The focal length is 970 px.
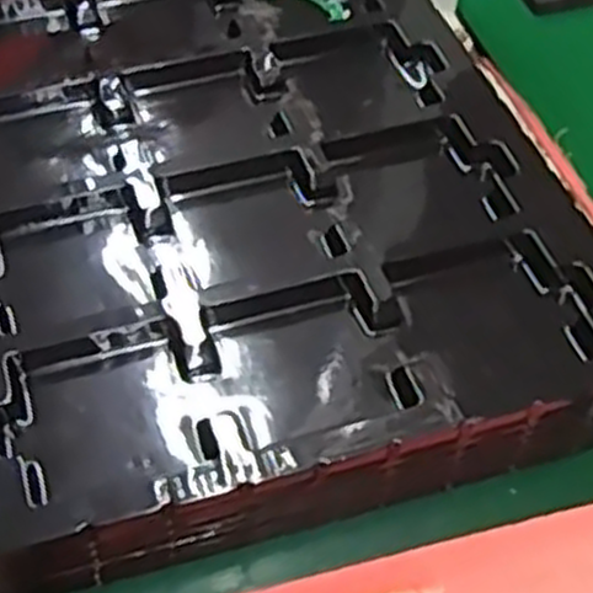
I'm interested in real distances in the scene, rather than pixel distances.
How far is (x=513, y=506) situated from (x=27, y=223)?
270 mm

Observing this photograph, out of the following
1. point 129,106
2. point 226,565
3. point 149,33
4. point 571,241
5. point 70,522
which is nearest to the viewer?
point 70,522

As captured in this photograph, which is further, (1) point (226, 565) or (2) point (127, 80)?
(2) point (127, 80)

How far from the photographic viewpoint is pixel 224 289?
446mm

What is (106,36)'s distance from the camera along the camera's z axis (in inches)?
23.85

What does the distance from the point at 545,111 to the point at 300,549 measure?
391 mm

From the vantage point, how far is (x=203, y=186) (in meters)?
0.51

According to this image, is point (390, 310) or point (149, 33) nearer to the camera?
point (390, 310)

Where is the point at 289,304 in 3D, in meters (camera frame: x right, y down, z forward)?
(-0.003, 0.004, 0.456)

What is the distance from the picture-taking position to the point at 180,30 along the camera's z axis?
0.62 m

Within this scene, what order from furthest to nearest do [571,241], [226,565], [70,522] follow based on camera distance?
[571,241] > [226,565] > [70,522]

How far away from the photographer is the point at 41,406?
42.8 centimetres

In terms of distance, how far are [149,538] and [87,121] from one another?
0.25 m

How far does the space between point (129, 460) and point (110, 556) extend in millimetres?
40

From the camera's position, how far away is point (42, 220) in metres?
0.49

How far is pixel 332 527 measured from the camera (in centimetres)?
42.7

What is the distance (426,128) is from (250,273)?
14.2 cm

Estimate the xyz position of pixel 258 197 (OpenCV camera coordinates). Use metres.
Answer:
(-0.020, -0.052, 0.513)

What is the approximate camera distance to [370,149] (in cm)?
52.5

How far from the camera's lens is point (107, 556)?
0.39 meters

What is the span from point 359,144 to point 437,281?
0.09 meters

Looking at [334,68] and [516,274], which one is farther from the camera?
[334,68]

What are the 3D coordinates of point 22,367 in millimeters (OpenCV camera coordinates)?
(-123, 32, 428)
